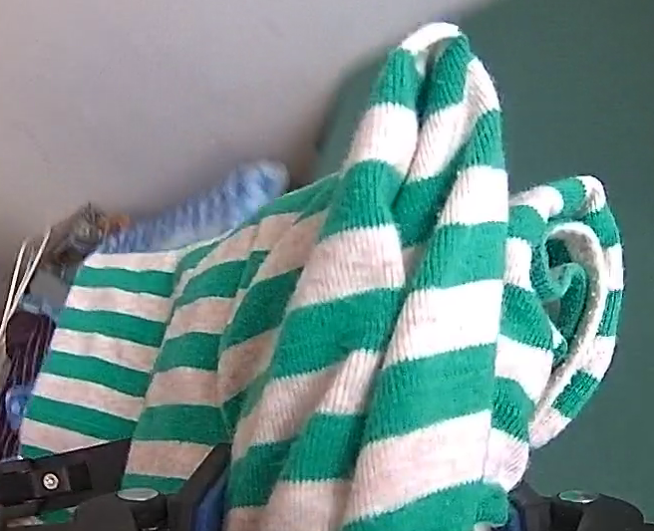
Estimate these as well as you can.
further back: the point at column 581, row 59 or the point at column 483, row 238 = the point at column 581, row 59
the point at column 413, row 216 observed depth = 0.108 meters
the point at column 581, row 59 distance from the point at column 259, row 69 = 0.318 meters
sensor-to-point at column 25, row 78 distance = 0.750 meters
the point at column 259, row 69 distance from lens = 0.664 meters
the point at column 413, row 216 distance from the point at column 483, row 238 = 0.011 meters
